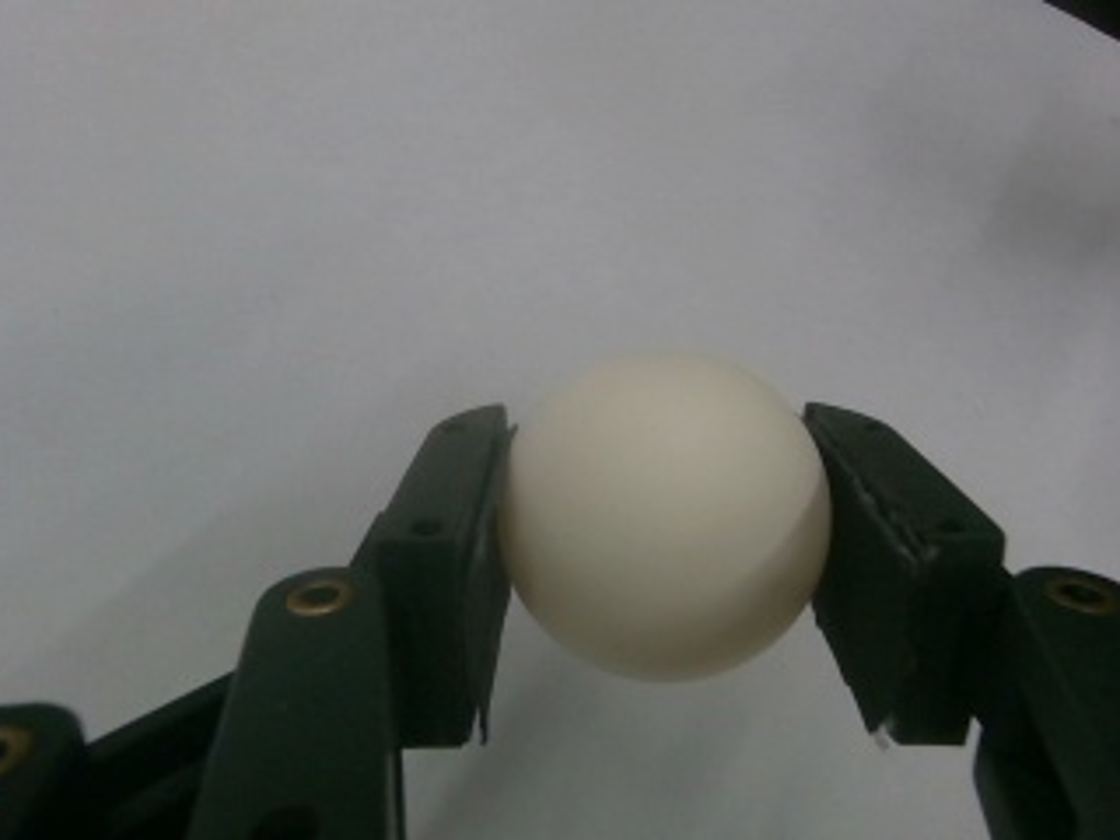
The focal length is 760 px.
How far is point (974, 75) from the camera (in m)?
0.318
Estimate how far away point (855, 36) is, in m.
0.312
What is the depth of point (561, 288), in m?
0.194
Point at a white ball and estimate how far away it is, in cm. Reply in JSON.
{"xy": [666, 488], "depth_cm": 7.0}
